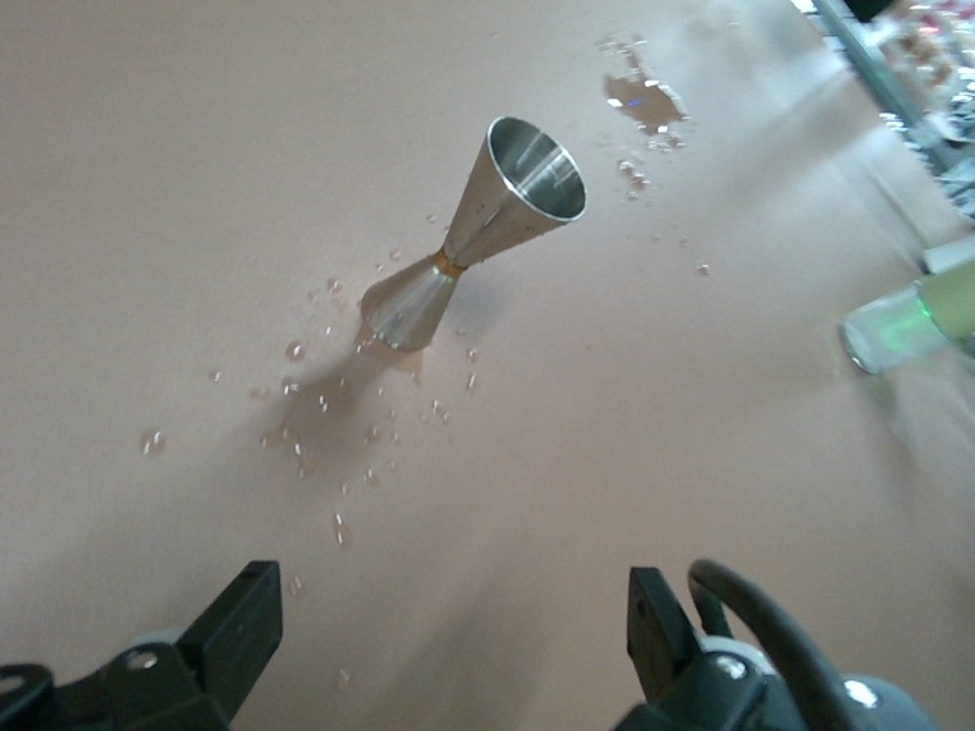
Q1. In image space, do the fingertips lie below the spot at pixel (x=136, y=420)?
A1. Yes.

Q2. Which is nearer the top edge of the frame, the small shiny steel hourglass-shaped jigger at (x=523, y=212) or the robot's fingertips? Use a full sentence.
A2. The small shiny steel hourglass-shaped jigger at (x=523, y=212) is nearer the top of the frame than the robot's fingertips.

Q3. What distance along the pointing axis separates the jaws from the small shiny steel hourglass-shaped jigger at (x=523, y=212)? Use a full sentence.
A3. The remaining forward travel before the fingers are even with the small shiny steel hourglass-shaped jigger at (x=523, y=212) is 5.6 centimeters.

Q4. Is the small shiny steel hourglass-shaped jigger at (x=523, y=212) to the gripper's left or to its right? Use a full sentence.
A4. To line up with the small shiny steel hourglass-shaped jigger at (x=523, y=212), the gripper must shift right.

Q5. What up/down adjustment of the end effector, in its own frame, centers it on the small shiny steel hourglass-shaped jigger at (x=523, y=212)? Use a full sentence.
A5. In the tool frame, the vertical correction needed to align with the small shiny steel hourglass-shaped jigger at (x=523, y=212) is 11.5 centimeters up.

